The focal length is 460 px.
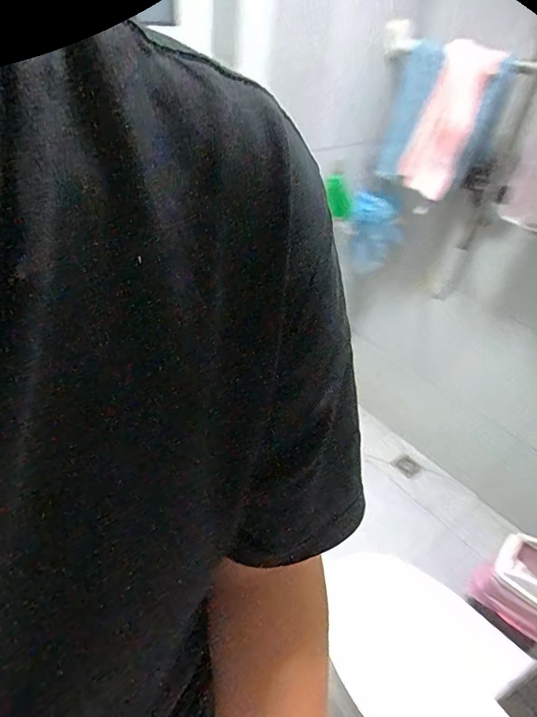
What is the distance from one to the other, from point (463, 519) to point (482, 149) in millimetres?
1211

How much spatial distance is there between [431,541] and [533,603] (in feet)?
1.31

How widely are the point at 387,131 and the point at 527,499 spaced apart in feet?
4.17

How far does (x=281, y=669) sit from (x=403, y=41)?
135.2cm

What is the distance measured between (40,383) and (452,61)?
4.330ft

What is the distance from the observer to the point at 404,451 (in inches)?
74.33

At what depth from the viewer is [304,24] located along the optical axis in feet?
3.75

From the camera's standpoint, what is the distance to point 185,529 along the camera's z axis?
13.05 inches

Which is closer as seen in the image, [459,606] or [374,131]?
[459,606]

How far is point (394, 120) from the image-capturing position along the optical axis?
51.38 inches

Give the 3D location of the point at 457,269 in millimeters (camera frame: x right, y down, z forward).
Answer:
(584, -273, 1405)

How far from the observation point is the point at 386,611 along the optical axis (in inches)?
43.86

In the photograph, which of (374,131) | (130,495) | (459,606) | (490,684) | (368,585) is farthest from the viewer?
(374,131)

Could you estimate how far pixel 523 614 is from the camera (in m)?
1.23

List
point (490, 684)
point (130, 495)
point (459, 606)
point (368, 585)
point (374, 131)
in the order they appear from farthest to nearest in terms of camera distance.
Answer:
point (374, 131)
point (368, 585)
point (459, 606)
point (490, 684)
point (130, 495)

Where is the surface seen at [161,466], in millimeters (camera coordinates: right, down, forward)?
(-77, 78, 327)

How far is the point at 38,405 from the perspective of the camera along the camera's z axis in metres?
0.31

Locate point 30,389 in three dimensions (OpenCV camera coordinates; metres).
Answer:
(-0.162, 0.021, 0.309)

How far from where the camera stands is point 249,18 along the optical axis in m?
1.20

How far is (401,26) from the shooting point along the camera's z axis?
1.13 metres

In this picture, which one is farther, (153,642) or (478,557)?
(478,557)

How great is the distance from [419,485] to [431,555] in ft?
0.89
